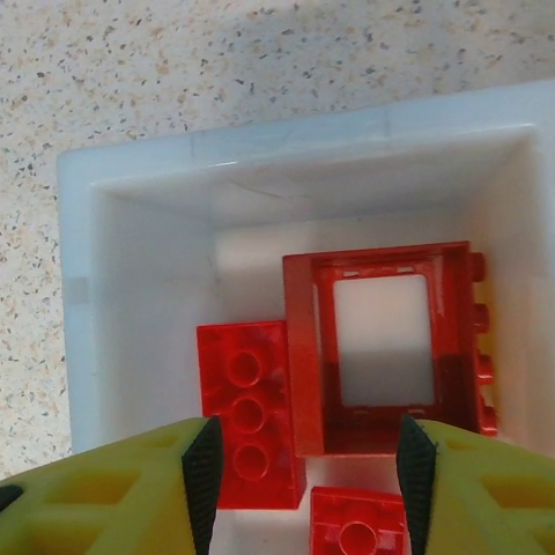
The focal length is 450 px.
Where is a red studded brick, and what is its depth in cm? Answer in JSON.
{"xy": [244, 411], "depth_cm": 15.2}
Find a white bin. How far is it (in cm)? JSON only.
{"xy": [142, 197], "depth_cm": 11.7}
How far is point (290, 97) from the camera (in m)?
0.181
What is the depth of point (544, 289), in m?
0.094
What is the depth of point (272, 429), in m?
0.149
